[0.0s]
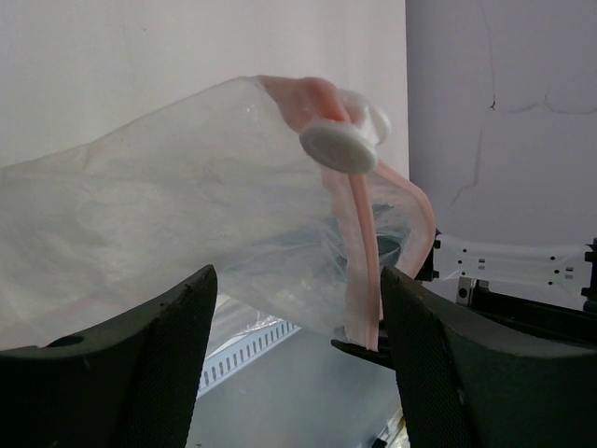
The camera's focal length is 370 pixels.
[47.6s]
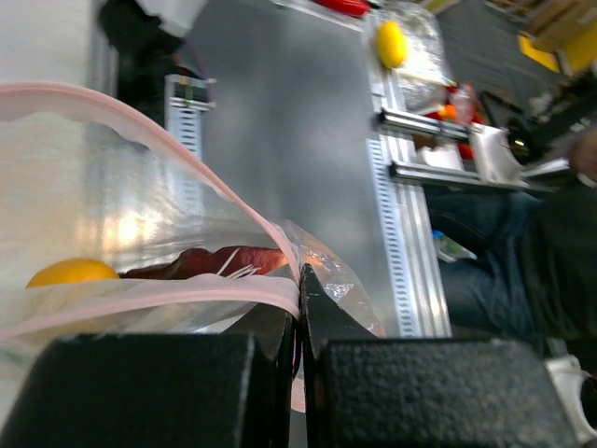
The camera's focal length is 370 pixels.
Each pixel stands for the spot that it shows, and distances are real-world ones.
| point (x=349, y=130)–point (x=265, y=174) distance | 0.22 m |
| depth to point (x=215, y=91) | 0.61 m |
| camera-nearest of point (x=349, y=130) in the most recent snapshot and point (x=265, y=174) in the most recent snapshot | point (x=265, y=174) in the most recent snapshot |
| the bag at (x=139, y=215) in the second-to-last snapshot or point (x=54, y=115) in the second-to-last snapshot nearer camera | point (x=54, y=115) in the second-to-last snapshot |
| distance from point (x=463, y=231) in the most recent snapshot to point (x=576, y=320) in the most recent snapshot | 0.32 m |
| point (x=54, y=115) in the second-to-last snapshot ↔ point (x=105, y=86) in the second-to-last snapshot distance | 0.05 m |
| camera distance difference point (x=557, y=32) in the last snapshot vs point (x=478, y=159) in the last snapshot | 2.68 m |
